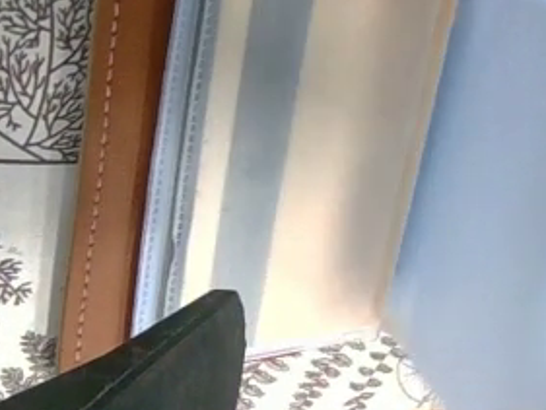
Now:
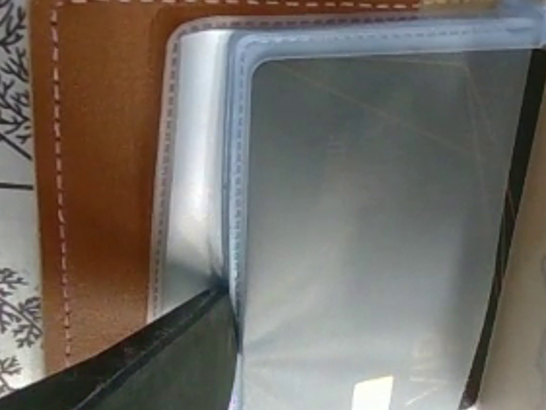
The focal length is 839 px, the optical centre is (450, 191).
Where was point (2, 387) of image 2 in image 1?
out of view
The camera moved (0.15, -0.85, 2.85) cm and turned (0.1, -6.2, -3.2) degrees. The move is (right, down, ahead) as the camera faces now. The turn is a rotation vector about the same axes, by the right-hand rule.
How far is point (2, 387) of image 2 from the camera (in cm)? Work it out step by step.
In image 1: out of view, so can't triangulate
Depth by eye ≈ 14.0 cm
